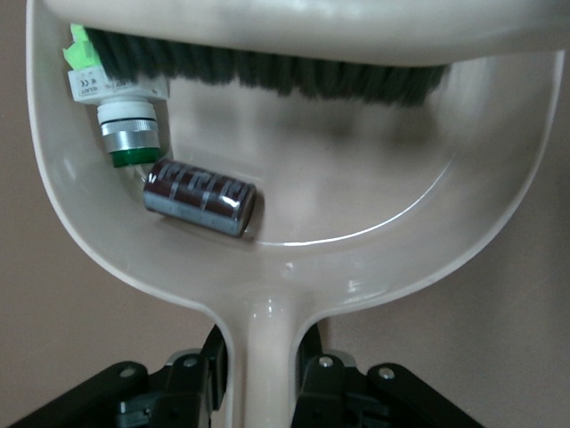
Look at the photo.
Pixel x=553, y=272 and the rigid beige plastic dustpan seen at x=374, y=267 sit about 0.100 meters from each other.
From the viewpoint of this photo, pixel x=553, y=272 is 0.177 meters away.
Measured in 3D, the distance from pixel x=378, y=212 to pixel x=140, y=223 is 0.122 meters.
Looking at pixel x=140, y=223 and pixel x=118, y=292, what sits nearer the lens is pixel x=140, y=223.
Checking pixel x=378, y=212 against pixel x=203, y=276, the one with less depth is pixel x=203, y=276.
